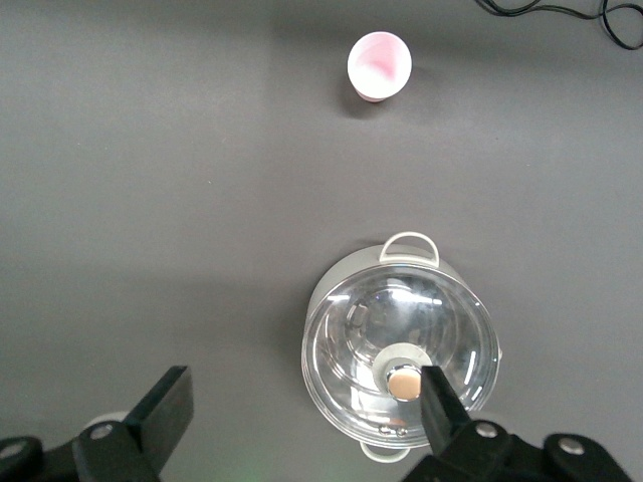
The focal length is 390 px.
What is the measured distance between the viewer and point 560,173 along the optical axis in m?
0.555

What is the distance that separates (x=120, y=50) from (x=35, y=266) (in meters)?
0.358

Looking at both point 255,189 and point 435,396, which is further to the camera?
point 255,189

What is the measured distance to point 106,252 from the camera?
0.601 meters

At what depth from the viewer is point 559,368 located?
0.601 meters

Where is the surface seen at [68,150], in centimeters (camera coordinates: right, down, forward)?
(-38.5, -13.9, 57.9)

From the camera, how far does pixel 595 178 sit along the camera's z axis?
0.554 m

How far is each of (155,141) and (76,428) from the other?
49.9 cm

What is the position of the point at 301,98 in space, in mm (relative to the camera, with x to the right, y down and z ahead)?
(-32, -205, 554)

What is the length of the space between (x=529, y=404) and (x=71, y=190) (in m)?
0.788

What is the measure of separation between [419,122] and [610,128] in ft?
0.881

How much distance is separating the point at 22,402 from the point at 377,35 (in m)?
0.790

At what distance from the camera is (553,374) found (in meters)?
0.602

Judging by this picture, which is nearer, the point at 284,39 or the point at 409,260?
the point at 409,260

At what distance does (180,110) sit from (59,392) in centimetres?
50.3

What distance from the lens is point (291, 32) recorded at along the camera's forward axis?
1.778ft

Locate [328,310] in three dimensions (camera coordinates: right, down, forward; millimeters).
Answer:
(4, 83, 473)

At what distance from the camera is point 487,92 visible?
543mm

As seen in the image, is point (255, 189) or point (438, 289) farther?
point (255, 189)

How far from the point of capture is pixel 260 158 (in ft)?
1.866

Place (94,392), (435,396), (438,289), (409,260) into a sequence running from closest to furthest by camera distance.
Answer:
(435,396)
(409,260)
(438,289)
(94,392)

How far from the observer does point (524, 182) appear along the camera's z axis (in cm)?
56.0

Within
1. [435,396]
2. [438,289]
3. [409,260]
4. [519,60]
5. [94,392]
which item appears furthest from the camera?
[94,392]
